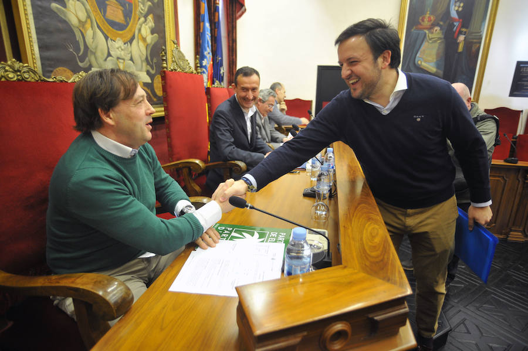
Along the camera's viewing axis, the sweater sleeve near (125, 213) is 3.4 feet out.
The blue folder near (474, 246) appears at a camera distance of 4.7 feet.
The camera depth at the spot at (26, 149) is 3.9 feet.
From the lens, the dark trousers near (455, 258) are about 6.8 feet away.
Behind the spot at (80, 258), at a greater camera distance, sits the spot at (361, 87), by 1.0 feet.
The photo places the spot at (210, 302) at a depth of 3.1 feet.
